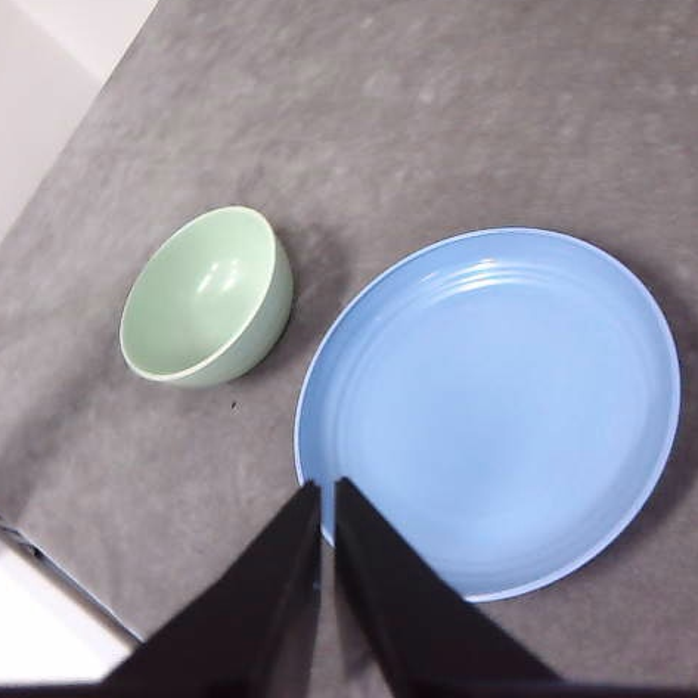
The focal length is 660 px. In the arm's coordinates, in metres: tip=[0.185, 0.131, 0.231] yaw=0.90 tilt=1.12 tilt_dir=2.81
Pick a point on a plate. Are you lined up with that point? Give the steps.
Plate: pixel (490, 405)
Going straight down, the gripper lands at: (626, 685)
Error right in the image ≈ -0.031 m
Error up in the image ≈ 0.130 m
Image right, in the arm's axes = (cos(yaw), sin(yaw)) = (cos(0.90), sin(0.90)) = (0.622, 0.783)
Image up, in the arm's axes = (-sin(yaw), cos(yaw)) = (-0.783, 0.622)
Move = error right * image right + error up * image up = -0.031 * (0.622, 0.783) + 0.130 * (-0.783, 0.622) = (-0.121, 0.057) m
Goal = tip + move = (0.185, 0.131) + (-0.121, 0.057) = (0.064, 0.188) m
Distance to move = sqrt((-0.121)^2 + 0.057^2) = 0.134 m
Lined up (within 0.02 m)? 0.134 >= 0.02, so no
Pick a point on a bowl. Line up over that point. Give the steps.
Bowl: pixel (207, 298)
Going straight down, the gripper lands at: (626, 685)
Error right in the image ≈ -0.238 m
Error up in the image ≈ 0.292 m
Image right, in the arm's axes = (cos(yaw), sin(yaw)) = (cos(0.90), sin(0.90)) = (0.622, 0.783)
Image up, in the arm's axes = (-sin(yaw), cos(yaw)) = (-0.783, 0.622)
Move = error right * image right + error up * image up = -0.238 * (0.622, 0.783) + 0.292 * (-0.783, 0.622) = (-0.377, -0.005) m
Goal = tip + move = (0.185, 0.131) + (-0.377, -0.005) = (-0.192, 0.126) m
Distance to move = sqrt((-0.377)^2 + (-0.005)^2) = 0.377 m
Already lined up (within 0.02 m)? 0.377 >= 0.02, so no
